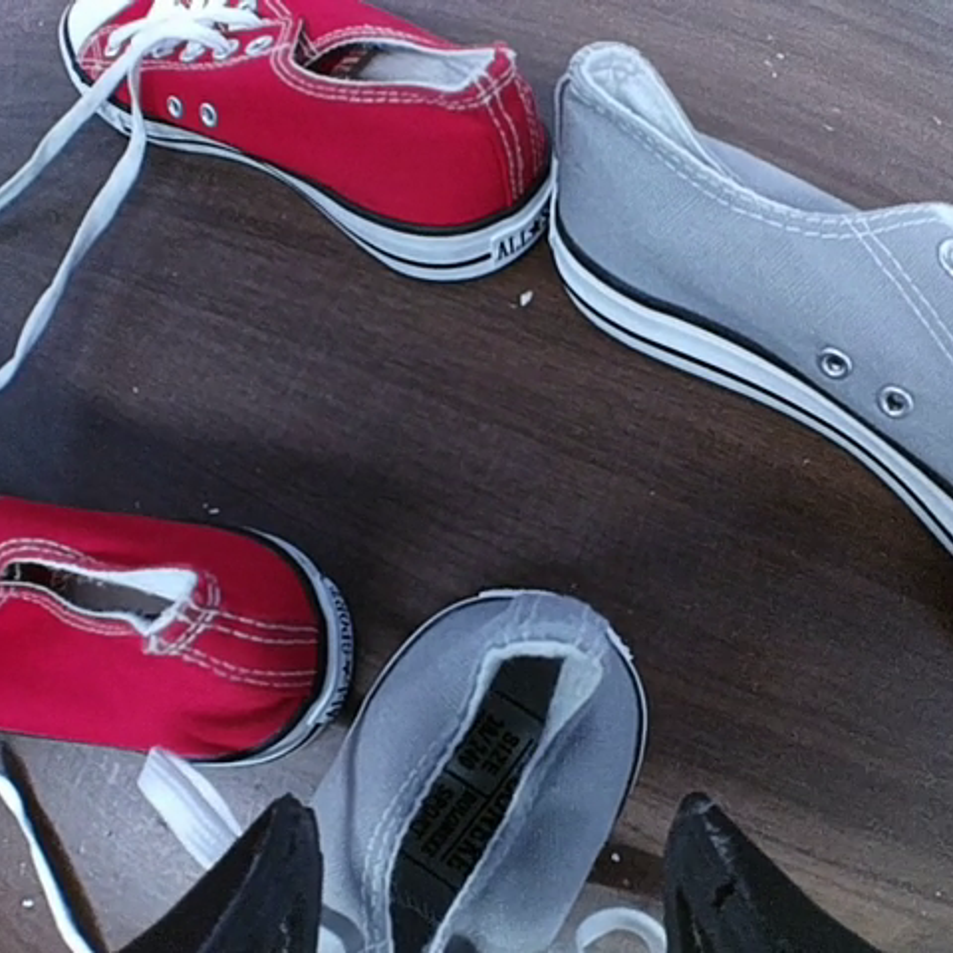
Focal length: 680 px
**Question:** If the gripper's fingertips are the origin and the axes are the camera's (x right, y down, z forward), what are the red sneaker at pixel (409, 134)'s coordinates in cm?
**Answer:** -1.8, -13.6, 5.7

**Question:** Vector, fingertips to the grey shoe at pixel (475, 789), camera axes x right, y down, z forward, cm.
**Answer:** -0.2, 0.2, 1.9

